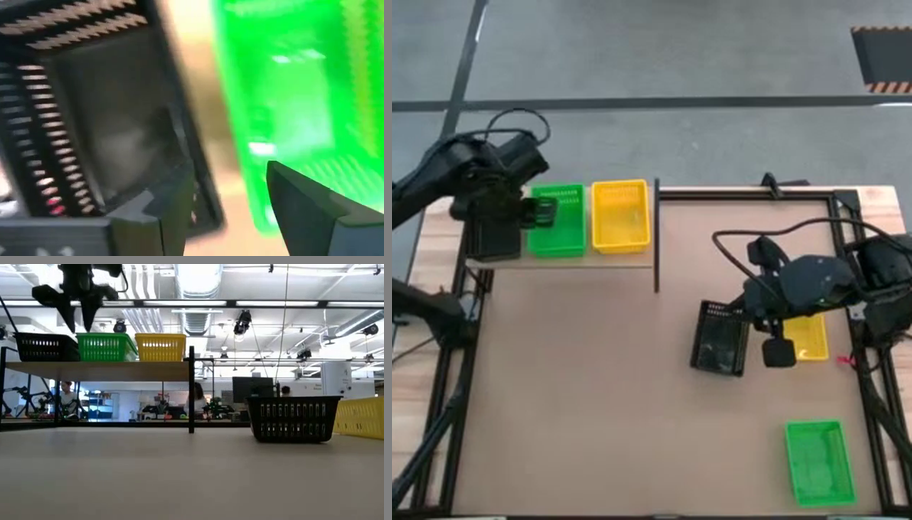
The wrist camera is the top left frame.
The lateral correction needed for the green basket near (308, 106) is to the right.
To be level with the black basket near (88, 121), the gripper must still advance 164 millimetres.
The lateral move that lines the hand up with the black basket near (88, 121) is 156 millimetres left.
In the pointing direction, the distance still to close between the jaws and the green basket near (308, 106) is 134 millimetres.
